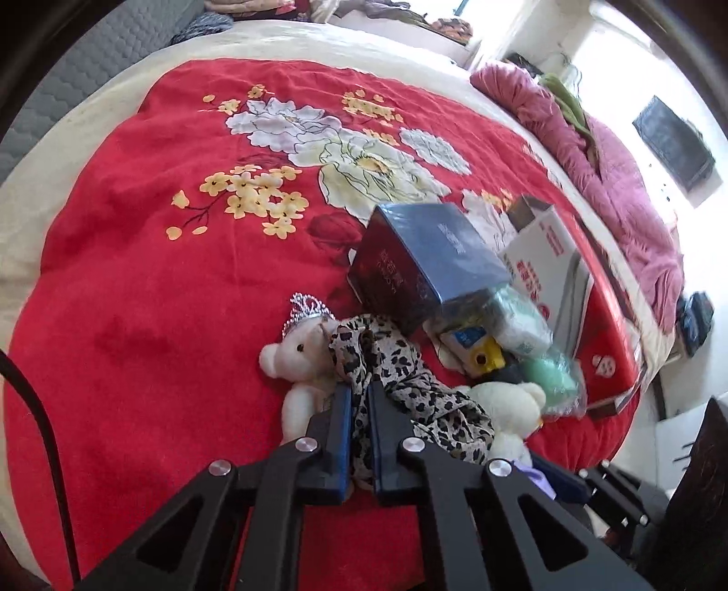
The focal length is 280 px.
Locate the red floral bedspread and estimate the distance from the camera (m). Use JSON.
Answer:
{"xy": [159, 272], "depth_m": 0.147}

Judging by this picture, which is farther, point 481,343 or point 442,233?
point 481,343

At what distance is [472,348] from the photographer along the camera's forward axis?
19.2 centimetres

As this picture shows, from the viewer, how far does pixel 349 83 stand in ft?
1.155

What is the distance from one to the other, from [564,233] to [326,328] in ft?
0.708

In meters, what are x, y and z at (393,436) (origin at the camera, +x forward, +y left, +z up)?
(0.084, -0.010, -0.038)

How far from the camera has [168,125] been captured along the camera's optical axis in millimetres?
200

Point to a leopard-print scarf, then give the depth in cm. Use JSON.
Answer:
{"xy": [401, 382], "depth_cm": 12.4}

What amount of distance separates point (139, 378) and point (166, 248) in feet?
0.298

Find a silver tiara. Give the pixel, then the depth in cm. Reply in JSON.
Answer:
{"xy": [307, 309], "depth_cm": 15.6}

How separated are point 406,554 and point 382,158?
367 mm

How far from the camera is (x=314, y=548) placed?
113 millimetres

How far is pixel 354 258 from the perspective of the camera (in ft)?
0.633

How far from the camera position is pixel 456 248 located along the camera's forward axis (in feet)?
0.527

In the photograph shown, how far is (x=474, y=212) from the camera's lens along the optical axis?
0.282 meters

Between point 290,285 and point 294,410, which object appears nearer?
point 294,410

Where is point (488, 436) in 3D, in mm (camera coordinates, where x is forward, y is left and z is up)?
(116, -61, -57)

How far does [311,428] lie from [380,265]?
4.34 inches

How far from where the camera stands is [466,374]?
0.650ft

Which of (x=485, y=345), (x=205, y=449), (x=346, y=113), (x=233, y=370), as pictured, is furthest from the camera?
(x=346, y=113)
